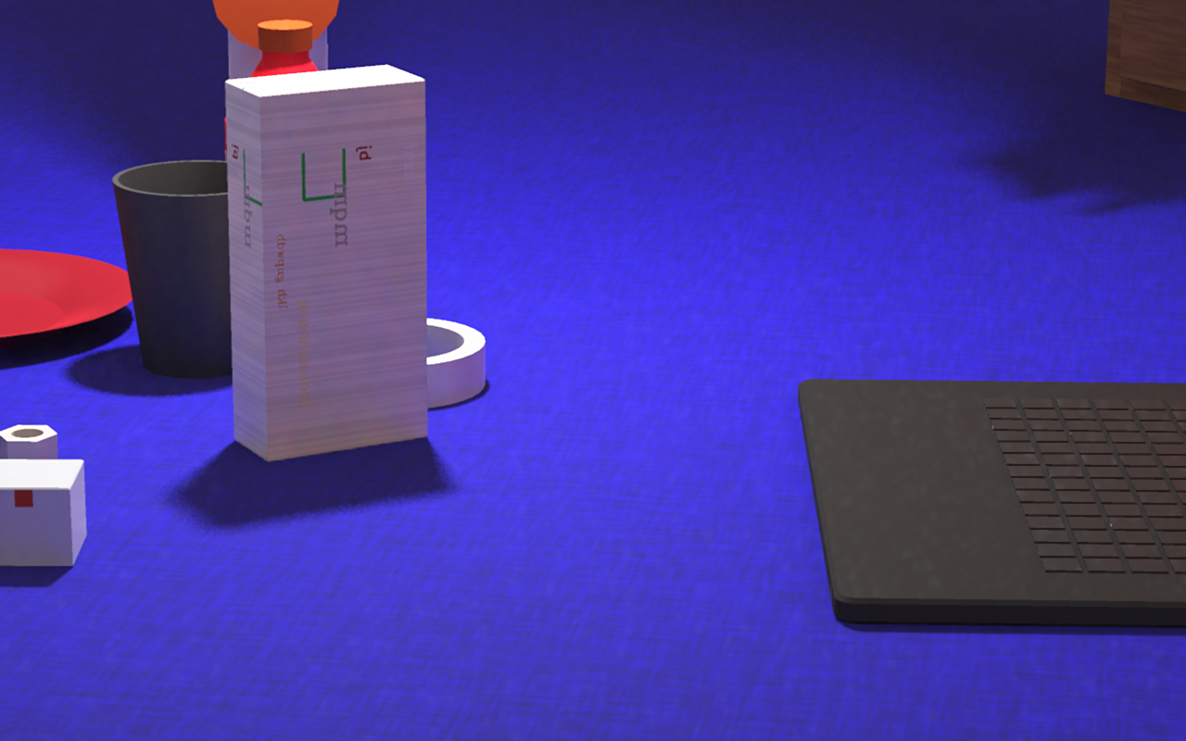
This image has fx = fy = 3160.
Q1. Estimate depth: the cup @ (179, 265).
A1. 168 centimeters

Q2. The nut @ (29, 443) is how far from the camera?
A2. 156 centimeters

Q3. What's the distance to the spot at (358, 182) from the camera position?
A3. 156 centimeters

Q4. Length of the straight line joining the spot at (268, 661) and the cup @ (179, 265)?
A4. 42 centimeters

Q5. hey which is further back, the box @ (327, 260) or the spot at (268, 661)
A5. The box @ (327, 260)

Q6. I'm wondering how far the nut @ (29, 443) is from the box @ (327, 260).
A6. 17 centimeters

